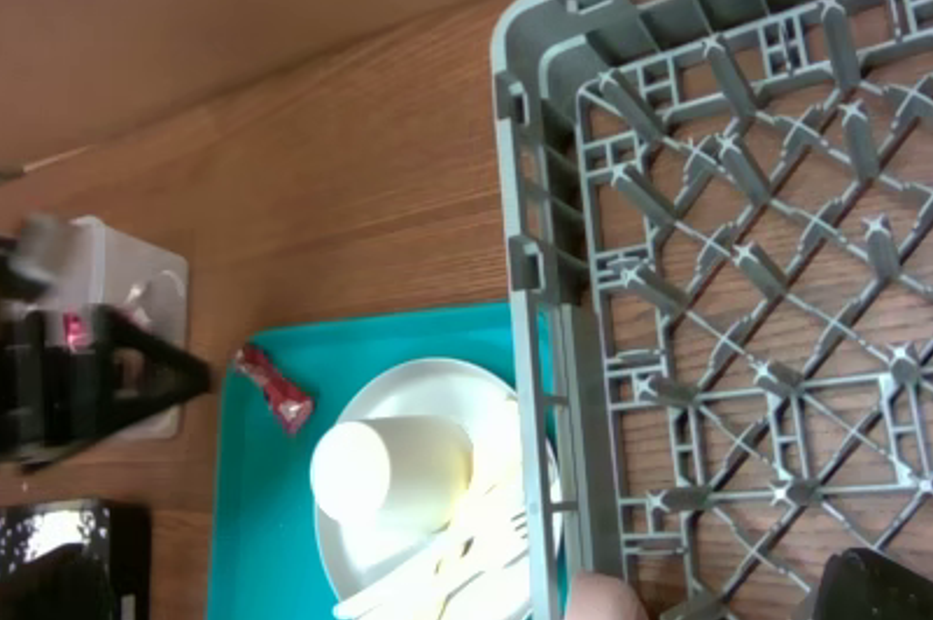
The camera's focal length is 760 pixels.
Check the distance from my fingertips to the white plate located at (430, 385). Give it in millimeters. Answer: 411 mm
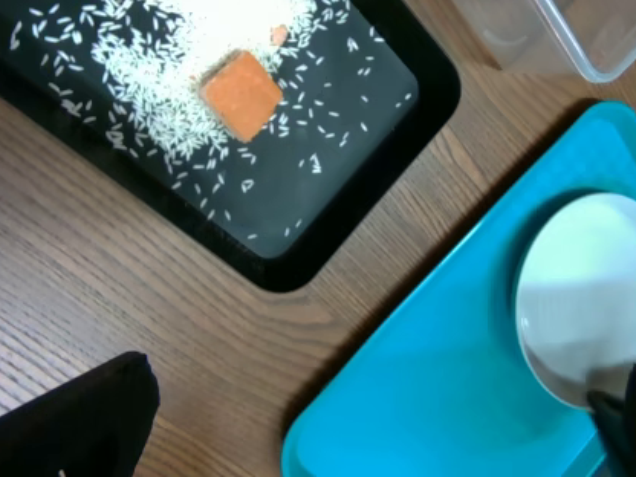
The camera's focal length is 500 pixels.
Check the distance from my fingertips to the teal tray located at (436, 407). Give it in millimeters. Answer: 350 mm
